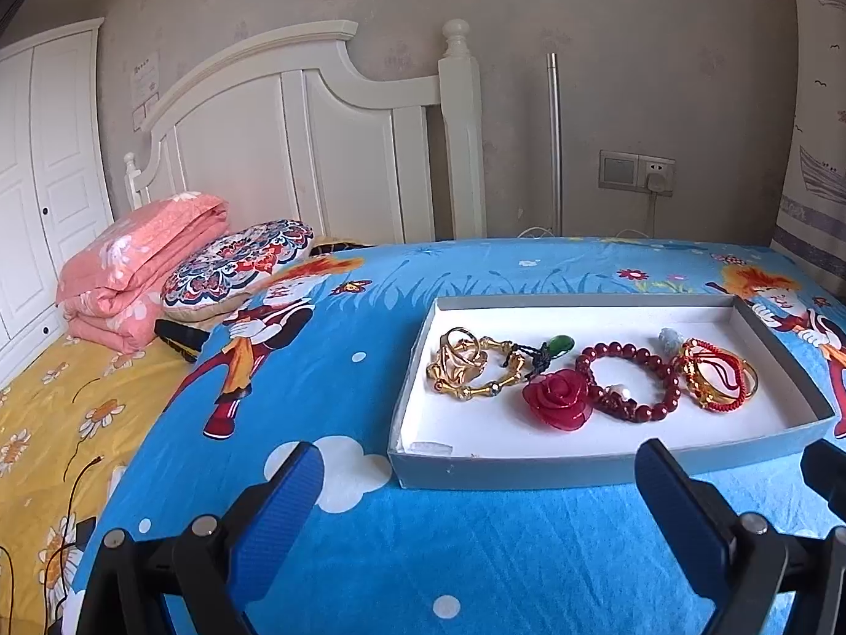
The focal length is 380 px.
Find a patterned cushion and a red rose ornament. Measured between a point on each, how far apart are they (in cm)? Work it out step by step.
Patterned cushion: pixel (212, 282), depth ≈ 58.0 cm
Red rose ornament: pixel (557, 399), depth ≈ 23.0 cm
Gap across the image ≈ 56.9 cm
Depth gap = 58.0 - 23.0 = 35.0 cm
Distance = √(gap across the image² + depth gap²) = √(56.9² + 35.0²) = 66.8 cm
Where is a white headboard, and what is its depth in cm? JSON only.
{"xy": [277, 127], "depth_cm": 81.4}
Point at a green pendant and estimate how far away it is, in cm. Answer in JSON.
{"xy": [561, 343], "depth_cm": 30.4}
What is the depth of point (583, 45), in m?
0.621
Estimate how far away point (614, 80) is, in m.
0.650
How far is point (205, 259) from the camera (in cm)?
64.8
